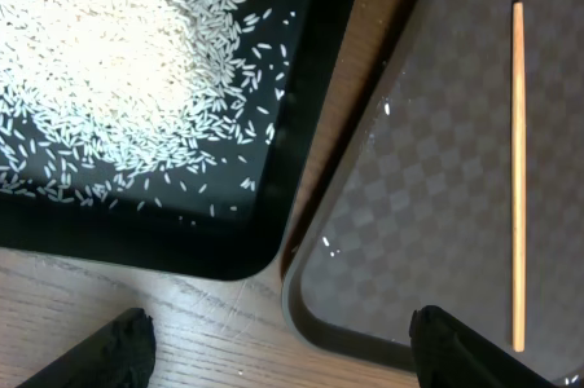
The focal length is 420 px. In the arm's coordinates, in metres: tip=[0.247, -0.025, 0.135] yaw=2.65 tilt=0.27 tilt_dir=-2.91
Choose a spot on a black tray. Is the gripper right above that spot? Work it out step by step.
Black tray: pixel (219, 250)
Where the gripper would land: (223, 172)
Gap right in the picture ≈ -0.004 m
Gap up in the picture ≈ -0.041 m
Picture right, in the arm's axes = (cos(yaw), sin(yaw)) = (cos(2.65), sin(2.65)) = (-0.882, 0.472)
Picture up, in the arm's axes = (-sin(yaw), cos(yaw)) = (-0.472, -0.882)
Move = gap right · picture right + gap up · picture up = -0.004 · (-0.882, 0.472) + (-0.041) · (-0.472, -0.882) = (0.023, 0.034) m
Target = tip + move = (0.247, -0.025) + (0.023, 0.034) = (0.270, 0.009) m
Length of the move = √(0.023² + 0.034²) = 0.041 m
Lined up (within 0.02 m)? 0.041 ≥ 0.02, so no
